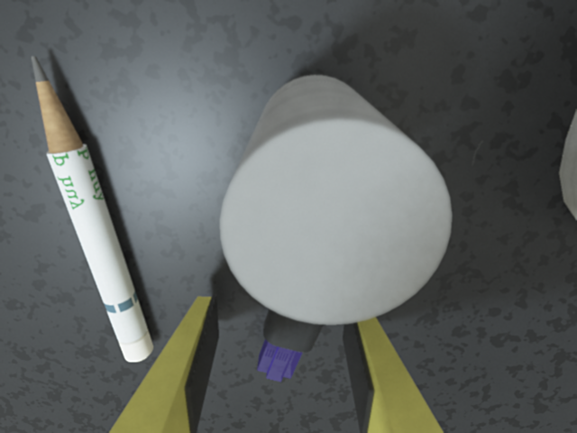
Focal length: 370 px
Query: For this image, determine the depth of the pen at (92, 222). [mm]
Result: 101 mm.
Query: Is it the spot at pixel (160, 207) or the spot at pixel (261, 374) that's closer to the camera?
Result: The spot at pixel (160, 207).
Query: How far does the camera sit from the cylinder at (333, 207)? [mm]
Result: 46 mm.
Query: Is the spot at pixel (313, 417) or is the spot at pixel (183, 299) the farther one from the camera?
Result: The spot at pixel (313, 417).
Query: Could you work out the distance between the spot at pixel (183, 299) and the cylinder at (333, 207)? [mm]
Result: 91 mm.
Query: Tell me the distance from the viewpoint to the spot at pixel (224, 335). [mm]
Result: 129 mm.
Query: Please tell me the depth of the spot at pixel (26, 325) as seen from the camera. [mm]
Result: 128 mm.
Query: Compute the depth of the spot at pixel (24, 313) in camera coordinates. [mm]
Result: 126 mm.
